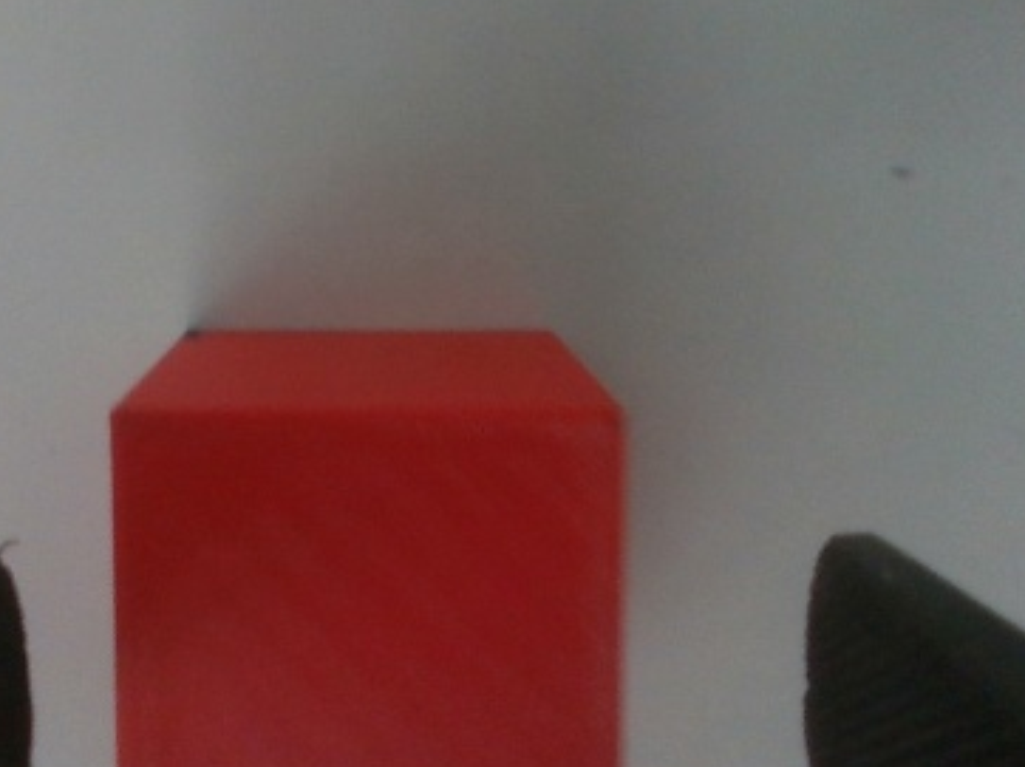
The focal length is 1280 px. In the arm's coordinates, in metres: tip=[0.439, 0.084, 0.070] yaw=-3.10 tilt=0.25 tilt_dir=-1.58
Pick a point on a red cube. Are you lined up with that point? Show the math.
Red cube: at (366, 587)
Going straight down, the gripper lands at: (421, 604)
Offset right in the image ≈ -0.006 m
Offset up in the image ≈ 0.002 m
Image right, in the arm's axes = (cos(yaw), sin(yaw)) = (cos(-3.10), sin(-3.10)) = (-0.999, -0.042)
Image up, in the arm's axes = (-sin(yaw), cos(yaw)) = (0.042, -0.999)
Move = offset right × image right + offset up × image up = -0.006 × (-0.999, -0.042) + 0.002 × (0.042, -0.999) = (0.006, -0.002) m
Goal = tip + move = (0.439, 0.084) + (0.006, -0.002) = (0.445, 0.082) m
Distance to move = √(0.006² + (-0.002)²) = 0.006 m
Lined up (within 0.02 m)? 0.006 < 0.02, so yes
